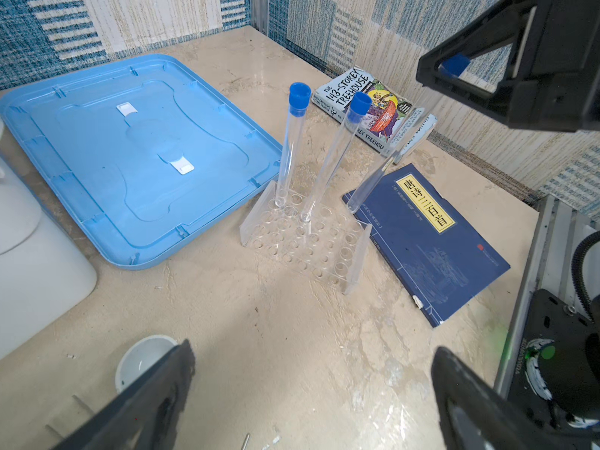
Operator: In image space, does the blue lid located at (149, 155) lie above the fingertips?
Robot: Yes.
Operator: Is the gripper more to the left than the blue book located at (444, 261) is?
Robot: Yes
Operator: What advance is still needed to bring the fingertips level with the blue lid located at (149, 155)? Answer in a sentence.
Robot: To be level with the blue lid located at (149, 155), the gripper must still advance 0.273 metres.
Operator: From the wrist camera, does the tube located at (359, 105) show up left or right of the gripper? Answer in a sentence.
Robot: To center on the tube located at (359, 105), the arm must translate right.
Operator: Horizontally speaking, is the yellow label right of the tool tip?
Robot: Yes
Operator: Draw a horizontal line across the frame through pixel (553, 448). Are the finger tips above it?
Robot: Yes.
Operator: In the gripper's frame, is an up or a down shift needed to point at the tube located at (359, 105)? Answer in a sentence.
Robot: To aim directly at the tube located at (359, 105), the end effector must shift, in its own frame, up.
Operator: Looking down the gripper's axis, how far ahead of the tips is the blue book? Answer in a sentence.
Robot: In the gripper's forward direction, the gap from the tips to the blue book measures 0.194 metres.
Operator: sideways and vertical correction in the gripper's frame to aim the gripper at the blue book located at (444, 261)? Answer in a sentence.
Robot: The in-plane displacement from the gripper axis to the blue book located at (444, 261) amounts to 0.169 metres right and 0.099 metres down.
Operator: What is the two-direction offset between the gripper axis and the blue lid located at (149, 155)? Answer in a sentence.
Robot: To aim the arm at the blue lid located at (149, 155), jog it 0.209 metres left and 0.006 metres up.
